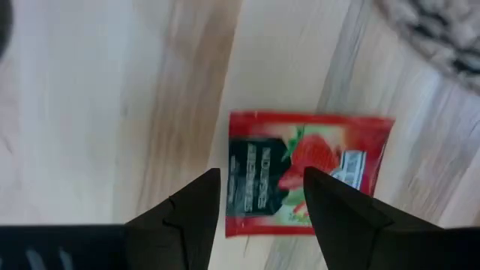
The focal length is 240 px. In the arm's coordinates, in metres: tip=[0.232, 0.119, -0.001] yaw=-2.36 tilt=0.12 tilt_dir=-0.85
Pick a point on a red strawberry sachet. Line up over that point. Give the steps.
Red strawberry sachet: at (282, 142)
Spot straight below the gripper: (262, 174)
Error right in the image ~ 0.009 m
Error up in the image ~ 0.015 m
Image right, in the arm's axes = (cos(yaw), sin(yaw)) = (cos(-2.36), sin(-2.36)) = (-0.710, -0.704)
Image up, in the arm's axes = (-sin(yaw), cos(yaw)) = (0.704, -0.710)
Move = error right * image right + error up * image up = 0.009 * (-0.710, -0.704) + 0.015 * (0.704, -0.710) = (0.004, -0.017) m
New position = tip + move = (0.232, 0.119) + (0.004, -0.017) = (0.236, 0.102) m
Length of the move = sqrt(0.004**2 + (-0.017)**2) = 0.017 m
Lined up already (within 0.02 m)? 0.017 < 0.02, so yes
